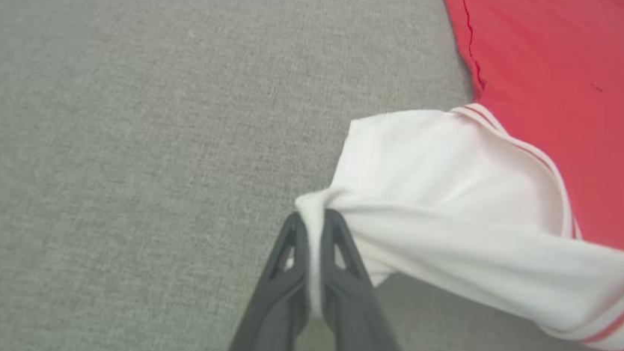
[request] am i right that the spot at (346, 137) is further from camera than the spot at (142, 234)
[reply] yes
[request] am i right that the spot at (56, 83) is further from camera than the spot at (518, 54)
[reply] no
[request] Guess how far the spot at (24, 144) is from the lens. Use cm.
[reply] 17.4 centimetres
[request] Tell me how far it is between the spot at (102, 102) and the spot at (118, 147). Use cm.
[reply] 3.4 centimetres
[request] How far does the spot at (118, 147) lie from the point of view of this shot? Use cm.
[reply] 17.6 centimetres
